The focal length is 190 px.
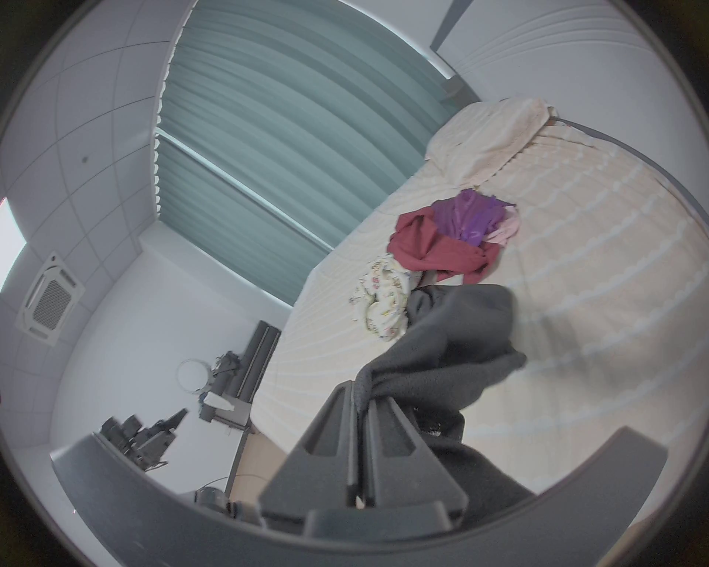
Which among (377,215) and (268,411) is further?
(377,215)

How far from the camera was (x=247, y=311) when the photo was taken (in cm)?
271.5

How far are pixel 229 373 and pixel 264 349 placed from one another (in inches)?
24.53

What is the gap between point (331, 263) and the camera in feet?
4.81

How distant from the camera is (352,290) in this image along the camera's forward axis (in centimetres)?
86.4

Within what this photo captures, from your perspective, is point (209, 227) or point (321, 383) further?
point (209, 227)

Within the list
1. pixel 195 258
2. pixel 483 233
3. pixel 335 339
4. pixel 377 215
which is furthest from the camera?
pixel 195 258

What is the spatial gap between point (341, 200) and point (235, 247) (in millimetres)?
1702

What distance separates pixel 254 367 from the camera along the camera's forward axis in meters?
2.38

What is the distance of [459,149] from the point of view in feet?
1.69

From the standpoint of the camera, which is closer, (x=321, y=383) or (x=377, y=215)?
(x=321, y=383)

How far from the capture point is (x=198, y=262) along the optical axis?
2451 millimetres

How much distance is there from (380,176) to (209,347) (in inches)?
122.90

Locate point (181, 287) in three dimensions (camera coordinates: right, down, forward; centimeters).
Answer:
(-268.4, 5.3, 235.5)

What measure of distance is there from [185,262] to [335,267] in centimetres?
264.3

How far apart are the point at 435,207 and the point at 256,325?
3.09 m

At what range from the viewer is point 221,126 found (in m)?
1.19

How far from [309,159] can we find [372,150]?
1.718 feet

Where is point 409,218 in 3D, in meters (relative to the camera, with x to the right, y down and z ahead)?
(0.153, -0.179, 0.496)

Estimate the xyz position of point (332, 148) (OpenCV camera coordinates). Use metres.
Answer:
(-0.166, -1.062, 1.308)

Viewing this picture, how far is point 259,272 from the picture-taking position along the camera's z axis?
8.752 feet

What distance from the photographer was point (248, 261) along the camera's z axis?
8.276ft

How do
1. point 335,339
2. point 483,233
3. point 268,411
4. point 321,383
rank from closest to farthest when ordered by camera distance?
point 483,233 < point 321,383 < point 335,339 < point 268,411
